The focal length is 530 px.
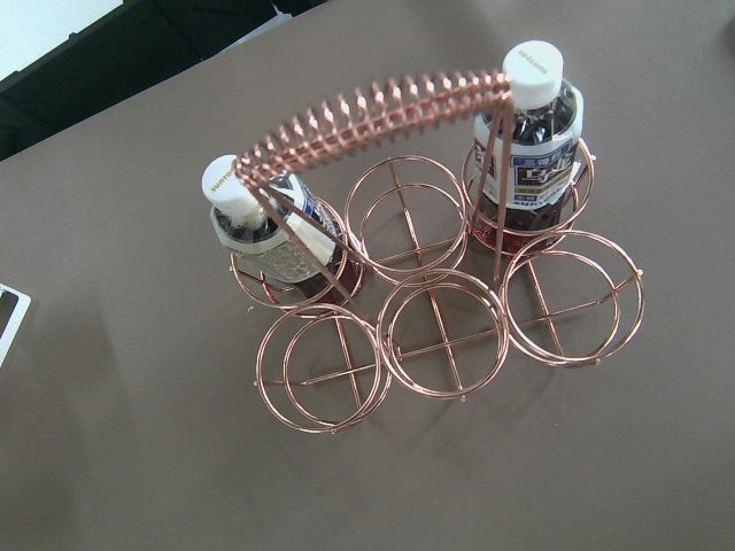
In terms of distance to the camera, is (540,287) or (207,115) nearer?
(540,287)

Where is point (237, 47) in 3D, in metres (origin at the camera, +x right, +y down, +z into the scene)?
(-0.137, -0.241, 0.558)

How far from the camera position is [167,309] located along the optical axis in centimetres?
51.4

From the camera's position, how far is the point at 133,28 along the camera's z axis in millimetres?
553

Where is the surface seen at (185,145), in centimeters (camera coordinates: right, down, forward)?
(-18.6, -13.6, 54.6)

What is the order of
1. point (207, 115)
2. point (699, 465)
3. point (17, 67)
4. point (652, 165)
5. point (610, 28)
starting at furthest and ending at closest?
point (17, 67)
point (207, 115)
point (610, 28)
point (652, 165)
point (699, 465)

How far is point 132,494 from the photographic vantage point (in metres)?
0.485

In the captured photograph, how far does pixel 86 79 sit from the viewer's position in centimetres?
57.5

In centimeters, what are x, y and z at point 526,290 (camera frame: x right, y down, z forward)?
(13.7, 1.1, 46.1)

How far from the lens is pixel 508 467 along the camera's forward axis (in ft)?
1.433

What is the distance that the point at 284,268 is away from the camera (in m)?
0.349

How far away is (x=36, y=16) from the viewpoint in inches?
28.82

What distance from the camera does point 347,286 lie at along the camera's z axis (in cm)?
43.3

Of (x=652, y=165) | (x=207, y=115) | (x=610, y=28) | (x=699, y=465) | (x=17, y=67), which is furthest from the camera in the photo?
(x=17, y=67)

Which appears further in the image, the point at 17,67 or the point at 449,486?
the point at 17,67

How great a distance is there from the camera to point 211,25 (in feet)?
1.975

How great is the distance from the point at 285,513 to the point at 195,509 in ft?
0.271

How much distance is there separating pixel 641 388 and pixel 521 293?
4.74 inches

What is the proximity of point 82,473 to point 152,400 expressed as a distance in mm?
95

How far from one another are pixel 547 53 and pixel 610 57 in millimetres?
267

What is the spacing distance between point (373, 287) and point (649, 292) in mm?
233

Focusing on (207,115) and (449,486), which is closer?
(449,486)

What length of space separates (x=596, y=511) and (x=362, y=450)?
192 mm
